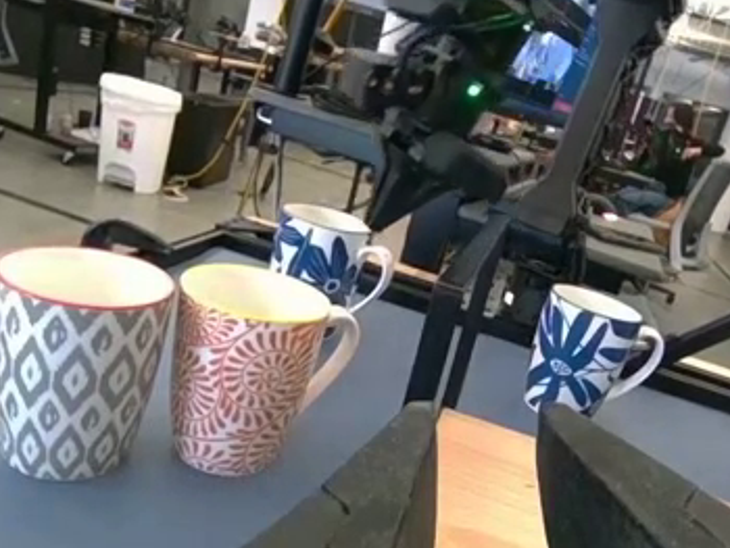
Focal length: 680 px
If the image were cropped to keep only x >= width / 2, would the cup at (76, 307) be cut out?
yes

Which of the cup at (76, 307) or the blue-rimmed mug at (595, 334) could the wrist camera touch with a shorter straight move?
the cup

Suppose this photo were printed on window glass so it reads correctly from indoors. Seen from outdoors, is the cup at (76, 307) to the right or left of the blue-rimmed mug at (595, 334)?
right

